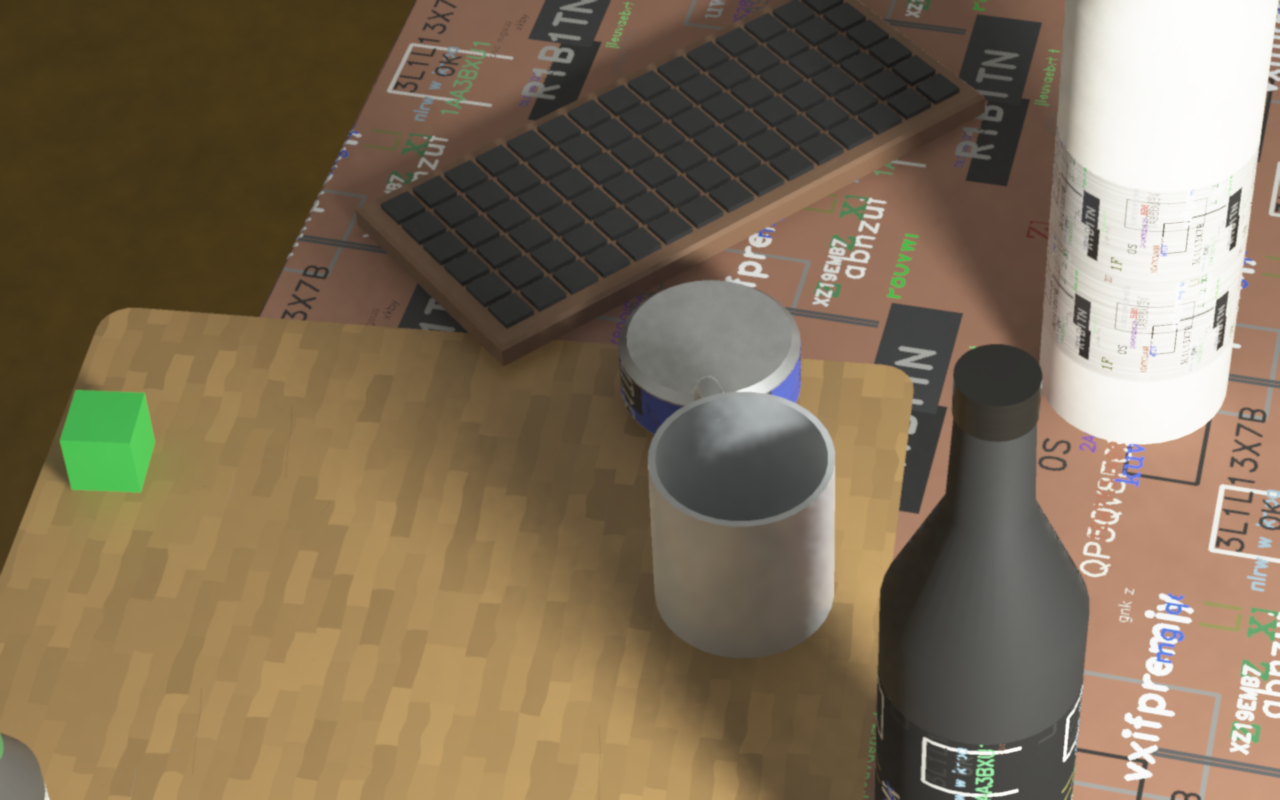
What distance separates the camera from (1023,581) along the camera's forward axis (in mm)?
1099

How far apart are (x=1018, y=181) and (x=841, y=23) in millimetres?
140

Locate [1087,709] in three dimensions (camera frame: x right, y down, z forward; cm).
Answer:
(19.1, 13.2, 133.8)

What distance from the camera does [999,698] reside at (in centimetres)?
111.8

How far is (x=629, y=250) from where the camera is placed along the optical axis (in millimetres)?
1529

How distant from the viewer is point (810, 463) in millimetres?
1366

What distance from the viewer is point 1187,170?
1.330 meters

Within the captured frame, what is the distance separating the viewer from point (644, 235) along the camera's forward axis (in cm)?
153.6

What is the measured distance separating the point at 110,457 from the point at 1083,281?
448 millimetres

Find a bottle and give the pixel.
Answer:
(983, 614)

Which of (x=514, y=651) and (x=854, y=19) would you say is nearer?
(x=514, y=651)

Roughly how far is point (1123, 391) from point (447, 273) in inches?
13.17

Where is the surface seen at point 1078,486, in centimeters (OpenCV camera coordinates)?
(20.0, 3.9, 143.0)

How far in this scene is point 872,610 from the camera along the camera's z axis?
4.533 feet

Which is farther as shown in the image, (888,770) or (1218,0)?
(1218,0)

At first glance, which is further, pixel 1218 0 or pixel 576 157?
pixel 576 157

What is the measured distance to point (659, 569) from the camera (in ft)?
4.464

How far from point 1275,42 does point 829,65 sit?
0.781 ft

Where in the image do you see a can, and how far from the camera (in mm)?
[705, 344], 1454 mm
